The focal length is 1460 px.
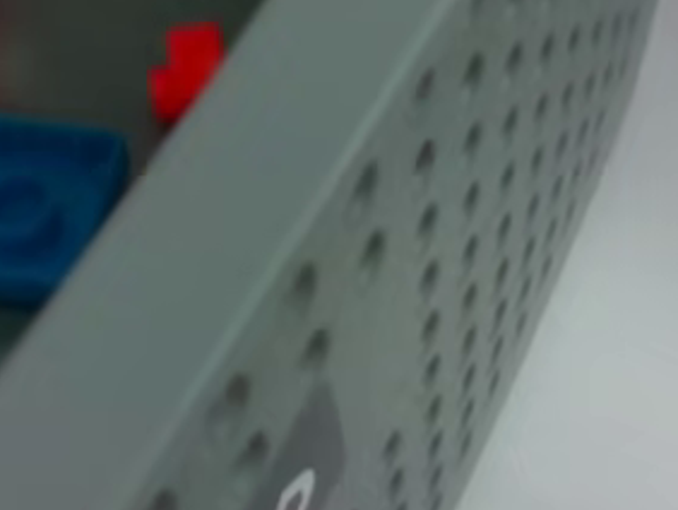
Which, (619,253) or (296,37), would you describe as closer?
(296,37)

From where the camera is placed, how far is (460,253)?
0.504 feet

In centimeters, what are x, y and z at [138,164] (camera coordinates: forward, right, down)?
(26.8, -3.7, -1.7)

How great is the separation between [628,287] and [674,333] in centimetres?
1.1

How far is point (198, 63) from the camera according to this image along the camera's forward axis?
0.259m

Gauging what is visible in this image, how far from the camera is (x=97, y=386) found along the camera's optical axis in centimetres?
7.5

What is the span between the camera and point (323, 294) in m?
0.112

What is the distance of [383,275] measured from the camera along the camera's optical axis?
0.127m

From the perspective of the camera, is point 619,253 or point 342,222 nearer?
point 342,222

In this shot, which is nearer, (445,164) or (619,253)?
(445,164)

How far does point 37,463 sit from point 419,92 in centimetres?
5.4

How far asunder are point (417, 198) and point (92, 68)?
0.164 m

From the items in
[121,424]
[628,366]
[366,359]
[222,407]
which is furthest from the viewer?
[628,366]

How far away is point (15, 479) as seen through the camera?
2.86 inches

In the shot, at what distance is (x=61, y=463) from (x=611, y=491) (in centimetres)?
17.3

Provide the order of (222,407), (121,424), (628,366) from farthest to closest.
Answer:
(628,366) > (222,407) > (121,424)

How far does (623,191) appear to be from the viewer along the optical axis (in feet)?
0.858

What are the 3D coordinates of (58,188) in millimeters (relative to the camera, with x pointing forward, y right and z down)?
(257, -49, -12)

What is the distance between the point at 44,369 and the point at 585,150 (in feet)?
0.485

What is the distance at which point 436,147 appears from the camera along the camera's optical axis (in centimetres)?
12.8

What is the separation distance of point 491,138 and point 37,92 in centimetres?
15.0

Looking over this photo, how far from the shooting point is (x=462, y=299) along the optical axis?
16.5cm

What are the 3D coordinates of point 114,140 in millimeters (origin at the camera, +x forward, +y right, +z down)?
(255, -39, -20)
